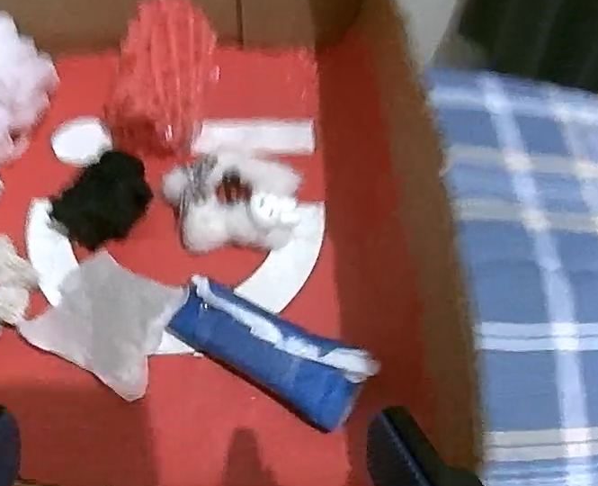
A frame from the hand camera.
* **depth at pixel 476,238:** 10.2 inches
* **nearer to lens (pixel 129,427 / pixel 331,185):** pixel 129,427
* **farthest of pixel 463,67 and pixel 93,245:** pixel 463,67
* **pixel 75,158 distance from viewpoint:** 10.5 inches
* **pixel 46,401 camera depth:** 7.6 inches
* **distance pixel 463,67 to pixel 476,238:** 48.4 inches
